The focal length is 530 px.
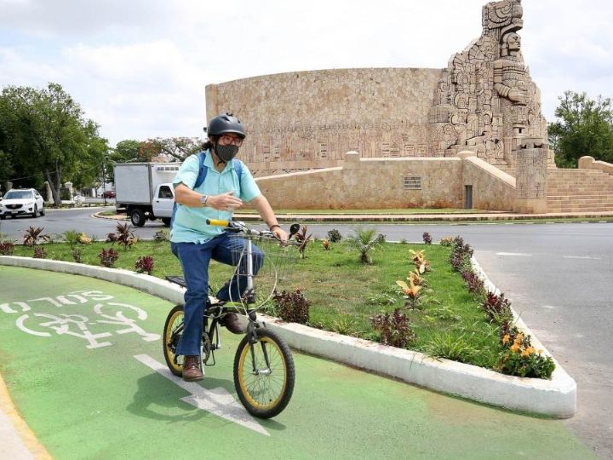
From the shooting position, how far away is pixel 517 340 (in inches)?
147

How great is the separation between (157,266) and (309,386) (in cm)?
607

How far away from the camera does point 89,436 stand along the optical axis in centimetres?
331

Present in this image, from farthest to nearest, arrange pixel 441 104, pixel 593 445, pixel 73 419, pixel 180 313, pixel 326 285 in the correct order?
pixel 441 104, pixel 326 285, pixel 180 313, pixel 73 419, pixel 593 445

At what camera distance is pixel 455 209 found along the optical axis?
23654 millimetres

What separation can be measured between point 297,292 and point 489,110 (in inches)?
1177

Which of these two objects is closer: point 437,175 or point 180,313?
point 180,313

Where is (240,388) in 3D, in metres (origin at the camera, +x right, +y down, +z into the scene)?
(-0.44, 1.07, 3.62)

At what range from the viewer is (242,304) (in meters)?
3.60

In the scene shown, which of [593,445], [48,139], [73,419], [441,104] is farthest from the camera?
[48,139]

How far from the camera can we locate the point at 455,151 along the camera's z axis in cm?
3112

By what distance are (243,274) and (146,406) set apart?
46.7 inches

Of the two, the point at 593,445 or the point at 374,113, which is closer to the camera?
the point at 593,445

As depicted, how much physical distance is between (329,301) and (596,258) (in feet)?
20.0

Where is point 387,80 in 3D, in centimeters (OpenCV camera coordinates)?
(485, -888, 3139)

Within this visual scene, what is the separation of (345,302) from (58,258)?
6.87 metres

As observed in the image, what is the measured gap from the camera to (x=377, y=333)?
4656mm

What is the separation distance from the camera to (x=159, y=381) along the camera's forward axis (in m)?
4.26

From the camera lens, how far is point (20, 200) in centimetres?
2792

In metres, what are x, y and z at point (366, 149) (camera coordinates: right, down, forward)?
(3.61, -4.82, 31.69)

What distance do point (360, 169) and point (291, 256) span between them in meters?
21.9

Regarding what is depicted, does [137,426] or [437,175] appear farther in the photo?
[437,175]

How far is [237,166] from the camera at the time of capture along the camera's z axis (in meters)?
4.01
